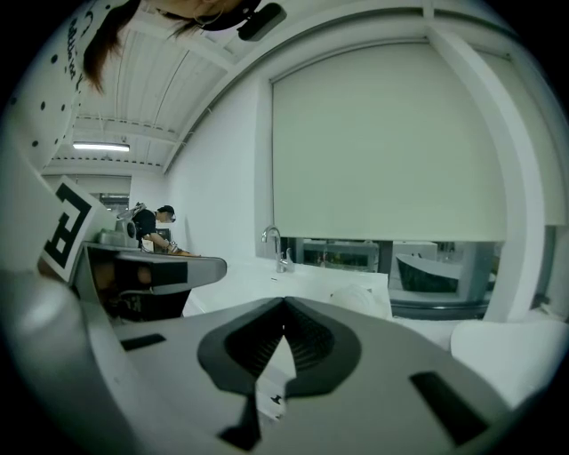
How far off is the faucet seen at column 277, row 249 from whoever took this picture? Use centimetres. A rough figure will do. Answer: roughly 70 centimeters
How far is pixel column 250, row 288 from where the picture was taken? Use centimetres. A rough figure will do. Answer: roughly 62 centimeters
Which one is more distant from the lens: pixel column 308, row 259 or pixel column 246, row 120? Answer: pixel column 308, row 259
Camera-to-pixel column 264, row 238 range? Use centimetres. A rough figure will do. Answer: roughly 58 centimeters
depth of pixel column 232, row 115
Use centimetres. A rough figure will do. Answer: roughly 104 centimeters
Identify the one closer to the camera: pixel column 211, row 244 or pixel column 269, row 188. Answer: pixel column 269, row 188
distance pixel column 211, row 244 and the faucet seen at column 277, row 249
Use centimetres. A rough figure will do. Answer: roughly 93 centimeters
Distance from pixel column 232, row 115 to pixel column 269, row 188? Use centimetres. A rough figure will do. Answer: roughly 91 centimeters
